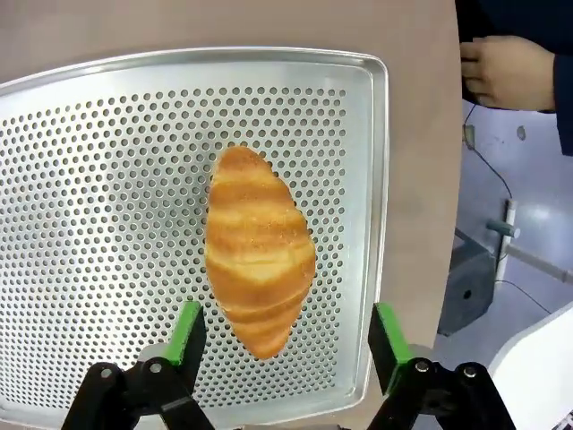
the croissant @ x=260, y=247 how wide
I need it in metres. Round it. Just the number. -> 0.07
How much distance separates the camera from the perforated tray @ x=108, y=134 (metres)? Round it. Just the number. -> 0.18
